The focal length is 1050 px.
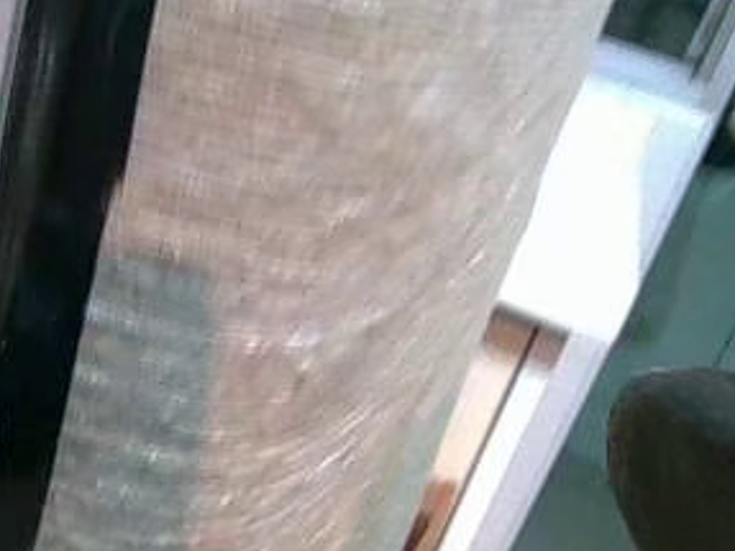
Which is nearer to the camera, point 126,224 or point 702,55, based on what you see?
point 126,224

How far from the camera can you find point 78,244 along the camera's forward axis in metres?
0.085

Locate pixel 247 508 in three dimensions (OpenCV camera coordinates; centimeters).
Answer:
(-1.3, 2.5, 10.9)

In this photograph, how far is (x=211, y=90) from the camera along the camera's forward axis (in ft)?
0.272

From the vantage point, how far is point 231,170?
8.7cm

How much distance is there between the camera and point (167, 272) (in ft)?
0.293

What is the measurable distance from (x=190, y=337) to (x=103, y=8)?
0.101 ft

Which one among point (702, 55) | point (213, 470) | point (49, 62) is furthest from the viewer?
point (702, 55)

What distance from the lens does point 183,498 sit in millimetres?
101

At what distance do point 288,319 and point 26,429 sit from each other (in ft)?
0.088

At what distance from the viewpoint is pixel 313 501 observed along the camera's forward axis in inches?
4.78

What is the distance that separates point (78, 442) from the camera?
9.3cm

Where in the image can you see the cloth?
(405, 198)

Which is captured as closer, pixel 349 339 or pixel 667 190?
pixel 349 339

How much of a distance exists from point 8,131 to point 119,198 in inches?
0.41

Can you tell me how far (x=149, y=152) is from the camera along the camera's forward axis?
0.083 m

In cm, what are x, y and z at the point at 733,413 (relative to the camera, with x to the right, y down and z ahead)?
(2.9, 1.1, 9.0)
